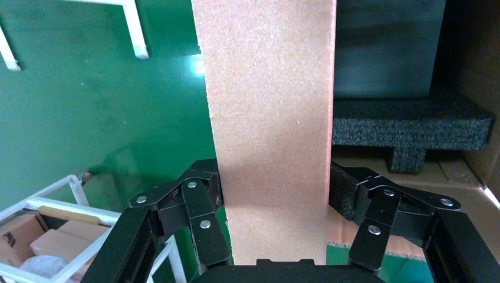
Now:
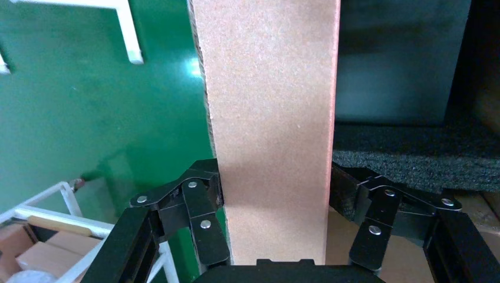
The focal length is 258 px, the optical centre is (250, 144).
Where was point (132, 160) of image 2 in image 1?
[138, 154]
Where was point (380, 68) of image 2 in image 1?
[370, 45]
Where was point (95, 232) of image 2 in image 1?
[104, 220]
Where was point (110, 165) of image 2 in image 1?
[116, 160]
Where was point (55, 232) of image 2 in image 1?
[65, 221]
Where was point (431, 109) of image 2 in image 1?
[417, 82]
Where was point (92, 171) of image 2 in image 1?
[99, 165]
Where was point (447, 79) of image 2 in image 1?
[431, 54]
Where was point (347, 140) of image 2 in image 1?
[340, 111]
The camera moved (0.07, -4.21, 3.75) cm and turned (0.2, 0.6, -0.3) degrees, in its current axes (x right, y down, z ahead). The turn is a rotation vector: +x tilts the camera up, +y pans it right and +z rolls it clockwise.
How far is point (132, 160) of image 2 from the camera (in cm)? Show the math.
In image 1: (138, 154)
Lens distortion: small
Corrected for the turn = (138, 154) rotated by (-0.2, -0.6, 0.3) degrees = (135, 154)
Disparity in y = 154 − 160 = -6 px, too small to triangulate
Estimated depth ≈ 188.8 cm
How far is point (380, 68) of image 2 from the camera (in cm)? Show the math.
In image 1: (370, 45)
Lens distortion: small
Corrected for the turn = (370, 45) rotated by (-0.2, -0.6, 0.3) degrees = (367, 47)
Disparity in y = 47 − 68 = -21 px
Pixels from centre = 47 − 144 = -97 px
Depth = (focal length × move down − pixels from centre × move ahead) / disparity = (258 × (-4.21) − (-97) × 3.75) / (-21) = (-1086.18 − (-363.75)) / (-21) = -722.43 / (-21) = 34.4 cm
